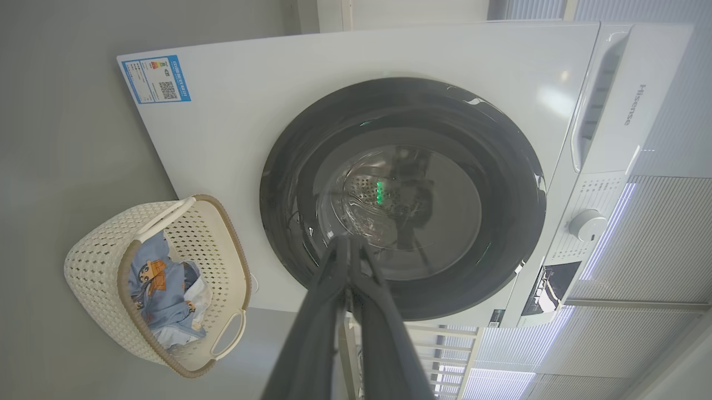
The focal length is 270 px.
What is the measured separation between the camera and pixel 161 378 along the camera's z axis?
0.512m

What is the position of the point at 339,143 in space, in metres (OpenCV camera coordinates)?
(-0.023, -0.070, 0.412)

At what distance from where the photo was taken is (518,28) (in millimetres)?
309

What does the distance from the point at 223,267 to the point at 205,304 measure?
0.255 ft

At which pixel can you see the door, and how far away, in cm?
(400, 200), 50.5 cm

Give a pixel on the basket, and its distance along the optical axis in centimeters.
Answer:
(100, 261), 33.8 centimeters

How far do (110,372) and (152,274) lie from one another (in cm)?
16.6

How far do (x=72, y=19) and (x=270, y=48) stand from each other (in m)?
0.289

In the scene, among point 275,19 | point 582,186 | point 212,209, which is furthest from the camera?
point 275,19

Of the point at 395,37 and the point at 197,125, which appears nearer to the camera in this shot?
the point at 395,37

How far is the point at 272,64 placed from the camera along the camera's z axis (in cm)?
37.9

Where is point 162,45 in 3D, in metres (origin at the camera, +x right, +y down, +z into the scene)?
(-0.370, -0.281, 0.518)

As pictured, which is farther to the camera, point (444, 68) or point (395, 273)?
point (395, 273)

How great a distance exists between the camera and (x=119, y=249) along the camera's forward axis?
1.119ft

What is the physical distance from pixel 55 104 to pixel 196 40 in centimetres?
34.6

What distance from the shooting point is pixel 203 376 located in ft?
2.067

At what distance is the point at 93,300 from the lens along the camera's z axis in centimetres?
35.2

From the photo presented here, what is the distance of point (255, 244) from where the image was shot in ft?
1.849

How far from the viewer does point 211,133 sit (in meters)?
0.450

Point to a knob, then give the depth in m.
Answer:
(587, 225), 0.416 m
